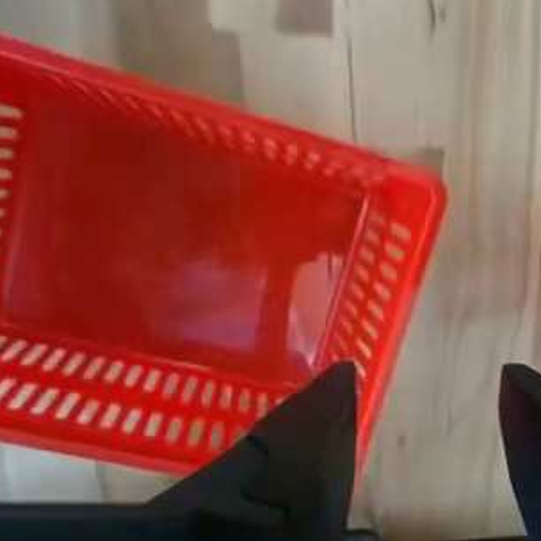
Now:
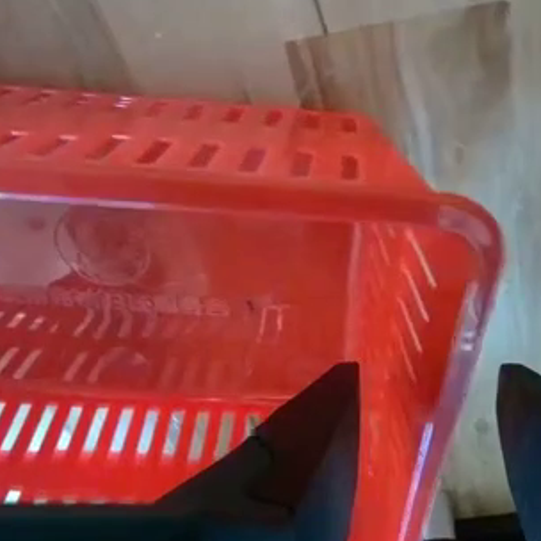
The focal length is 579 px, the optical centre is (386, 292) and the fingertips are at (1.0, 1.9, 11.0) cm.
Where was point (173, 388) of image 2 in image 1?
[193, 355]
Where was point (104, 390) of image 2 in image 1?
[142, 351]
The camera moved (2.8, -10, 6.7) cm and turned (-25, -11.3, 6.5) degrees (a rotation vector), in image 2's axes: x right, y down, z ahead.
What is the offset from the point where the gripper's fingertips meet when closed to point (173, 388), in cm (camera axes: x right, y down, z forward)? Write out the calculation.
Same point in image 1: (193, 355)
Lens distortion: small
Corrected for the turn = (193, 355) rotated by (25, 11.3, -6.5) degrees = (303, 113)
Disparity in y = 113 − 388 = -275 px
Pixels from centre = 113 − 292 = -179 px
Depth = (focal length × move down − pixels from centre × move ahead) ÷ disparity = (579 × (-10) − (-179) × 6.7) ÷ (-275) = (-5790 − (-1199.3)) ÷ (-275) = -4590.7 ÷ (-275) = 16.7 cm
Right of the camera = (x − centre x) × depth ÷ focal length = (173 − 386) × 16.7 ÷ 579 = -6.1 cm
Down from the camera = (y − centre y) × depth ÷ focal length = (388 − 292) × 16.7 ÷ 579 = 2.8 cm
Offset = (right, down, depth) − fingertips = (-6.1, 2.8, 16.7) − (1.0, 1.9, 11.0) = (-7.1, 0.9, 5.7) cm
Would the fingertips close on that exact spot? no
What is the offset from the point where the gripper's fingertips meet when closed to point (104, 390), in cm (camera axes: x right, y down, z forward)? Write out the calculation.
Same point in image 1: (142, 351)
Lens distortion: small
Corrected for the turn = (142, 351) rotated by (25, 11.3, -6.5) degrees = (255, 116)
Disparity in y = 116 − 390 = -274 px
Pixels from centre = 116 − 292 = -176 px
Depth = (focal length × move down − pixels from centre × move ahead) ÷ disparity = (579 × (-10) − (-176) × 6.7) ÷ (-274) = (-5790 − (-1179.2)) ÷ (-274) = -4610.8 ÷ (-274) = 16.8 cm
Right of the camera = (x − centre x) × depth ÷ focal length = (104 − 386) × 16.8 ÷ 579 = -8.2 cm
Down from the camera = (y − centre y) × depth ÷ focal length = (390 − 292) × 16.8 ÷ 579 = 2.8 cm
Offset = (right, down, depth) − fingertips = (-8.2, 2.8, 16.8) − (1.0, 1.9, 11.0) = (-9.2, 0.9, 5.8) cm
Would the fingertips close on that exact spot? no
